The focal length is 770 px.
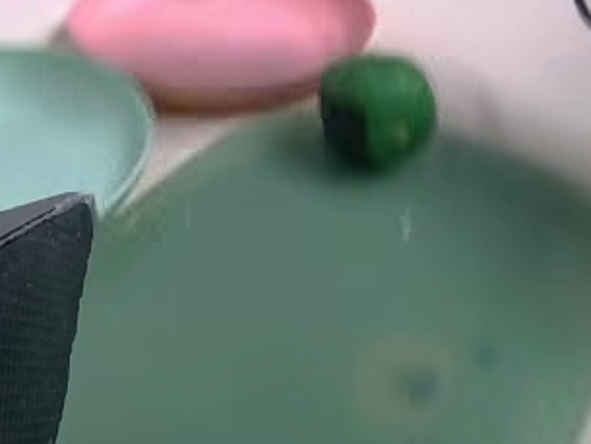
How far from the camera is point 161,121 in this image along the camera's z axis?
1.350 feet

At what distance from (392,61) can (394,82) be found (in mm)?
18

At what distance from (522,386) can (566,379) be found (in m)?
0.018

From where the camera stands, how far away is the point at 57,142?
1.267ft

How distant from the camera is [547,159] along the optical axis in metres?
0.388

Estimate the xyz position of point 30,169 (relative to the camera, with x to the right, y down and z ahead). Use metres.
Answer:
(-0.129, -0.026, 0.370)

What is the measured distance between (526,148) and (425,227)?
90 millimetres

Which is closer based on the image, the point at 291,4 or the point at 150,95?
the point at 150,95

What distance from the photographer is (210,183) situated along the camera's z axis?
1.204ft

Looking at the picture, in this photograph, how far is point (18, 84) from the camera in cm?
41.4

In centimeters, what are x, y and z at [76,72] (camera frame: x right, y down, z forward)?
(-11.9, -8.1, 41.1)

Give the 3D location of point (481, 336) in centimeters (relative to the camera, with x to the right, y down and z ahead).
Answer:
(7.1, 4.3, 29.6)

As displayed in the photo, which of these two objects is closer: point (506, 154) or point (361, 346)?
point (361, 346)

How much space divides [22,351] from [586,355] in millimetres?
256

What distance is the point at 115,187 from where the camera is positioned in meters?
0.351

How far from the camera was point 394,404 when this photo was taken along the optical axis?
27.2cm

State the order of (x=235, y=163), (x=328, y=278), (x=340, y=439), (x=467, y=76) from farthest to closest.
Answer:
1. (x=467, y=76)
2. (x=235, y=163)
3. (x=328, y=278)
4. (x=340, y=439)

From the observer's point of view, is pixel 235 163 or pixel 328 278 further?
pixel 235 163

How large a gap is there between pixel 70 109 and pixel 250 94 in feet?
0.313

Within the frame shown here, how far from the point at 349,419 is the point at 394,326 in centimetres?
4.6

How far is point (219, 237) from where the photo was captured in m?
0.337

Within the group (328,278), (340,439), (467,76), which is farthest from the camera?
(467,76)

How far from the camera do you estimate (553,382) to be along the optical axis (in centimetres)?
28.1
